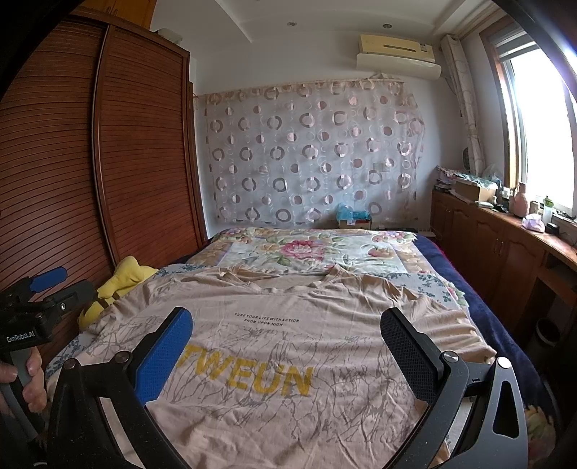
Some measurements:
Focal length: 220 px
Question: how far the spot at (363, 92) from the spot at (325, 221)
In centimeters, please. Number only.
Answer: 130.7

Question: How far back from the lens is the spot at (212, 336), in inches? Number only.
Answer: 11.2

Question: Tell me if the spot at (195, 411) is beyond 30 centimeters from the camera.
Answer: No.

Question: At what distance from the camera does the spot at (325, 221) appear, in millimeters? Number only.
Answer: 2132

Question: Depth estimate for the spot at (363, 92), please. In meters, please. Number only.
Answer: 1.617

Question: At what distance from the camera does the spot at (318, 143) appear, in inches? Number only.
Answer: 74.1

